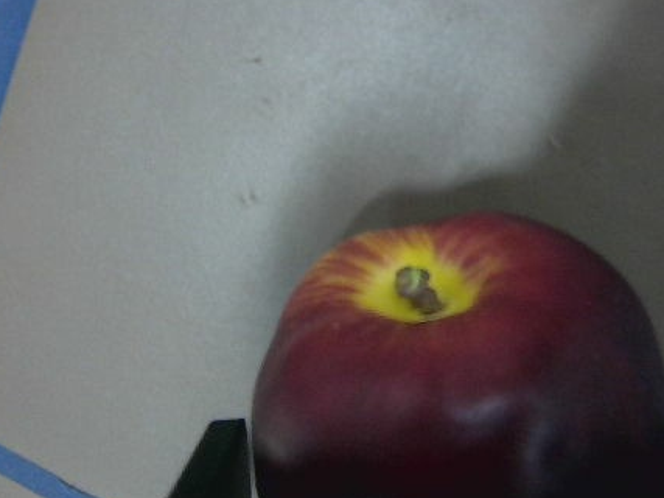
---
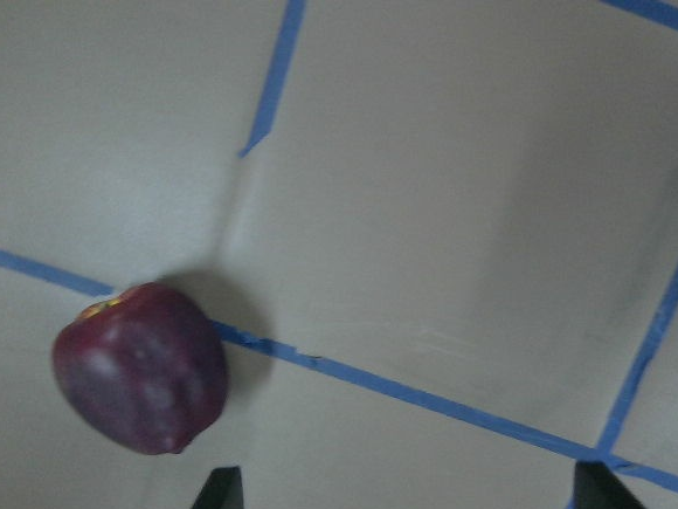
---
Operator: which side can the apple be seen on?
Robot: Left.
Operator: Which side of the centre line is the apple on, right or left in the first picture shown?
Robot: Right.
